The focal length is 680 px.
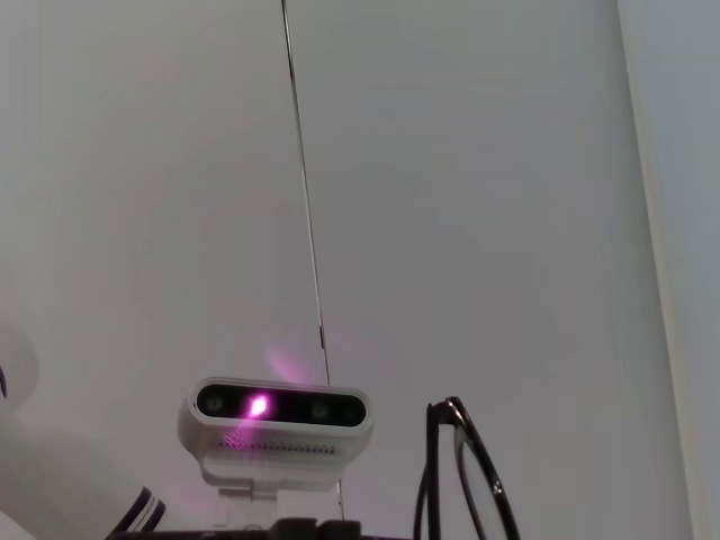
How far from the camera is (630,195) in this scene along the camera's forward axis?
0.759 meters

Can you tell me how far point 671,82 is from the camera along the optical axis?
2.350 ft

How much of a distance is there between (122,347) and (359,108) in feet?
1.161

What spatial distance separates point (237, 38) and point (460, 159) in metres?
0.271

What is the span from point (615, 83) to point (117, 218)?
0.558 meters

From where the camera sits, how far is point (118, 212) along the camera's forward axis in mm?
712

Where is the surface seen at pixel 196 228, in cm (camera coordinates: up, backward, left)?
(4.5, -71.8, 18.0)

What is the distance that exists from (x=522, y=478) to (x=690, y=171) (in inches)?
14.38

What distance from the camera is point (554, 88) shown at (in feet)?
2.485

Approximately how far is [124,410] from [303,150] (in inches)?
12.90

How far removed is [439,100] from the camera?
2.450ft

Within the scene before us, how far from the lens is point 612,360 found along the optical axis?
0.751 meters

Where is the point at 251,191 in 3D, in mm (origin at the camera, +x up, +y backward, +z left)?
(85, -724, 124)

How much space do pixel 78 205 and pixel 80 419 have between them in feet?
0.717

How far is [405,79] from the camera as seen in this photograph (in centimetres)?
74.5

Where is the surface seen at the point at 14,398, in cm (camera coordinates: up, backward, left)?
(-12.8, -69.0, 35.5)

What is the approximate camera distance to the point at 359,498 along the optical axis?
0.724 m

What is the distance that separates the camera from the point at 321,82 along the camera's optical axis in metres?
0.737
